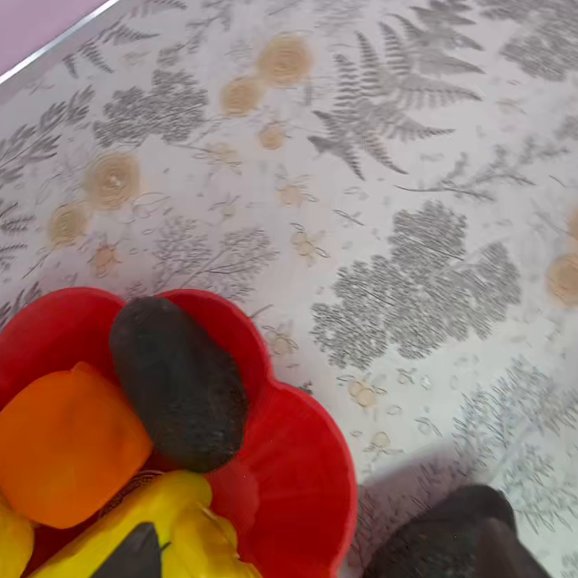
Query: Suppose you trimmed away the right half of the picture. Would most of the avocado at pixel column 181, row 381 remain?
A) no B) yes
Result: B)
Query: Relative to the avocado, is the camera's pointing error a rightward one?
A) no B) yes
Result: B)
